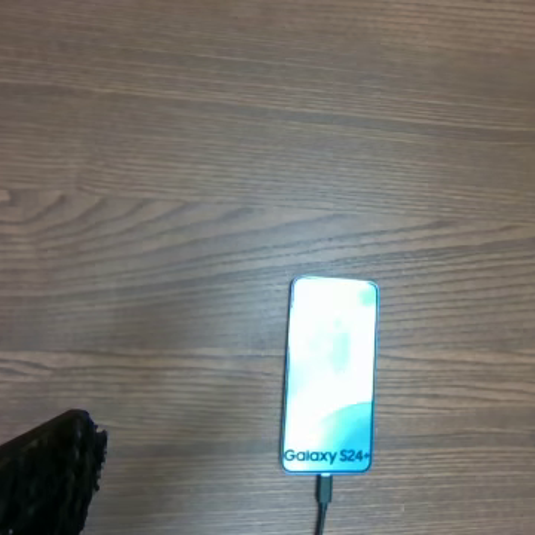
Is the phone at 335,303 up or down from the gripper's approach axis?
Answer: Go down.
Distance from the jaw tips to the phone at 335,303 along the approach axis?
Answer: 285 mm along the approach axis.
